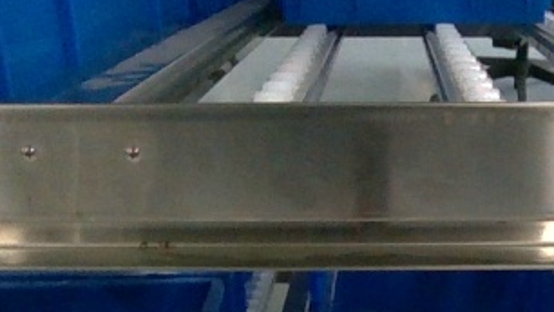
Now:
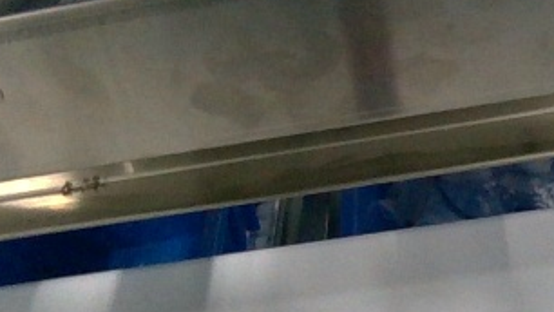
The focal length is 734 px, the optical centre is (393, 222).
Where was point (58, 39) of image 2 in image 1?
[196, 124]
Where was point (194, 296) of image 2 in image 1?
out of view
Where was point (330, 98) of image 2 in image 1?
[364, 198]
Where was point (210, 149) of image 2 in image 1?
[270, 224]
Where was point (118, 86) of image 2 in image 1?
[224, 164]
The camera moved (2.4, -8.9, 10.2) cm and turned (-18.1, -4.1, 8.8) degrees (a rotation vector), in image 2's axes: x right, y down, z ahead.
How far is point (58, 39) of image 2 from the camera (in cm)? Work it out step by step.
In image 1: (196, 124)
Lens distortion: small
Without the rotation = (196, 124) rotated by (18.1, 4.1, -8.8) degrees = (204, -95)
Shift in x = 204 - 58 = 146 px
Pixels from centre = 204 - 393 = -189 px
Depth = (focal length × move right - pixels from centre × move ahead) / shift = (734 × 2.4 - (-189) × 10.2) / 146 = (1761.6 - (-1927.8)) / 146 = 3689.4 / 146 = 25.3 cm
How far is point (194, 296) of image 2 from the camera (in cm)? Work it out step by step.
In image 1: out of view, so can't triangulate
Estimated depth ≈ 38.3 cm
